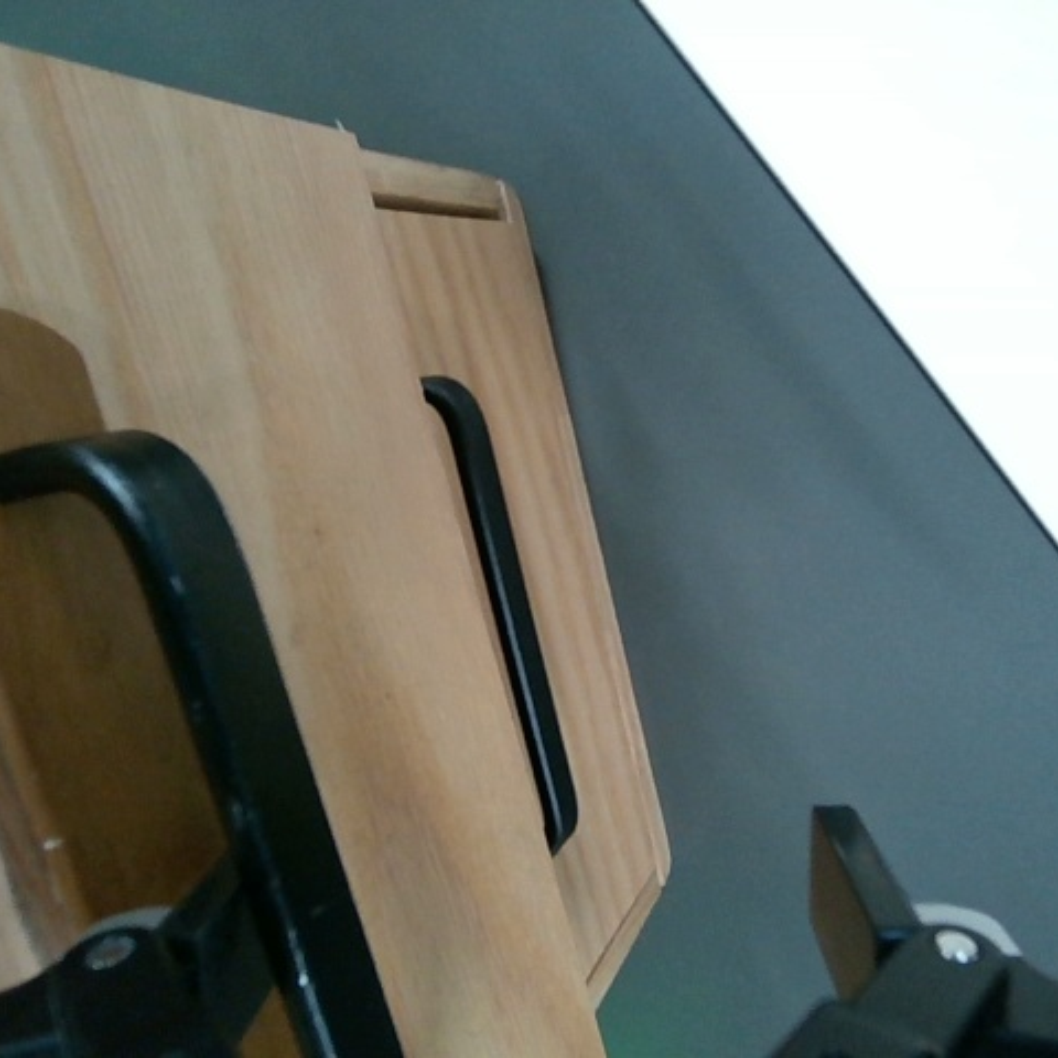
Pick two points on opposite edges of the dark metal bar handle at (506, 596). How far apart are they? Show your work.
Real size: about 15.8 cm
Opposite edges: (446, 377), (571, 831)
Size in the image = sqrt((571 - 446)^2 + (831 - 377)^2) = 471 px
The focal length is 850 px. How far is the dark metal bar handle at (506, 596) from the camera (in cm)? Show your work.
Distance = focal length * real size / size in the image = 850 * 15.8 / 471 = 28.5 cm
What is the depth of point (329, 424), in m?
0.191
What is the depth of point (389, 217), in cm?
28.8
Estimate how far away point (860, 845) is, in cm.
12.2
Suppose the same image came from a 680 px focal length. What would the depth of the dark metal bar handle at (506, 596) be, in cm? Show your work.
Distance = focal length * real size / size in the image = 680 * 15.8 / 471 = 22.8 cm
